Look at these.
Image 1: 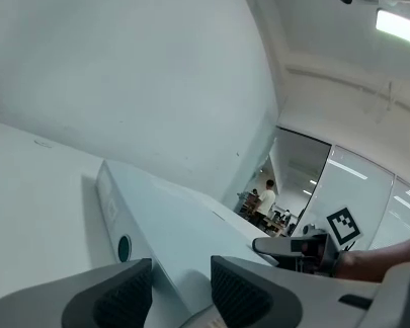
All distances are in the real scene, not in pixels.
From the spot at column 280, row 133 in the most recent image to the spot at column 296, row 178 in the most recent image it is 324cm.
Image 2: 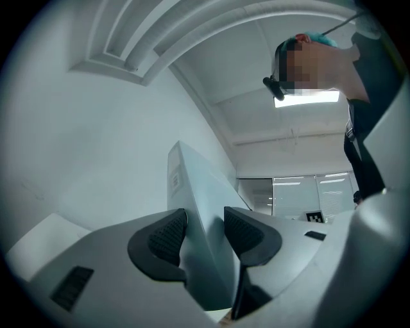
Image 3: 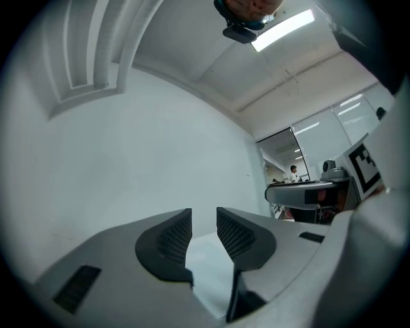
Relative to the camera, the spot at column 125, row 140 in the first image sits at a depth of 70cm.
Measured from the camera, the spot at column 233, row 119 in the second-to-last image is 211cm away.
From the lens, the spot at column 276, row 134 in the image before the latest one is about 205cm away.
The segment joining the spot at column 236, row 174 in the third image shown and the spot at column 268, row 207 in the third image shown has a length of 122cm.
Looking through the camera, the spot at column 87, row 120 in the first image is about 53cm away.
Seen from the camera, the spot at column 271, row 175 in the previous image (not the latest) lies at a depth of 197cm.
